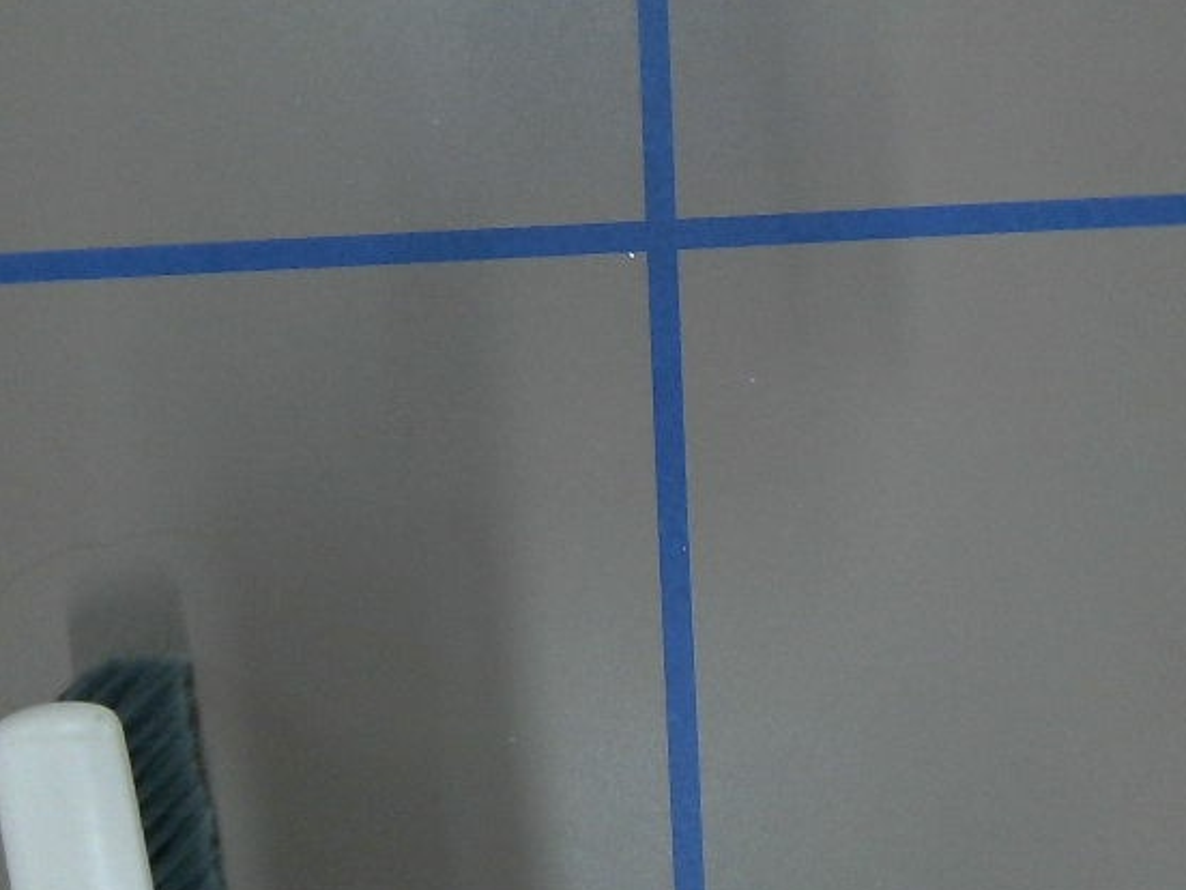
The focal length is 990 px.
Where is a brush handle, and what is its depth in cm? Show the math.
Location: (54, 755)
Opposite edges: (5, 846), (138, 823)
Apparent size = sqrt((138 - 5)^2 + (846 - 823)^2) = 135 px
True size ≈ 3.5 cm
Distance = focal length * true size / apparent size = 990 * 3.5 / 135 = 25.7 cm
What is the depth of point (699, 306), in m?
0.322
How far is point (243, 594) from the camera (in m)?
0.326
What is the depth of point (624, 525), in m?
0.324
